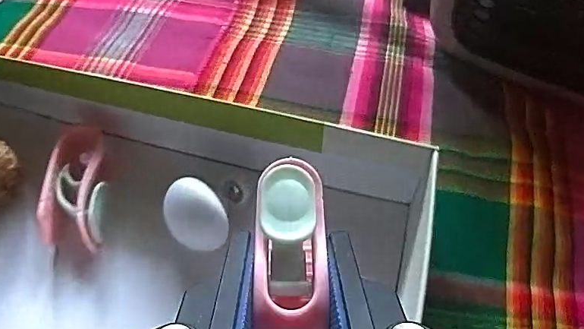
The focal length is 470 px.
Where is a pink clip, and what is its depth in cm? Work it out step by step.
Pixel: (289, 216)
Edges: (254, 254), (327, 254)
Size in the image = 327 - 254 = 73 px
Real size: about 1.7 cm
Depth = focal length * real size / size in the image = 470 * 1.7 / 73 = 10.9 cm
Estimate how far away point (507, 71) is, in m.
0.198
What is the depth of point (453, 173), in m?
0.181
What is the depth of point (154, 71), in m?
0.216
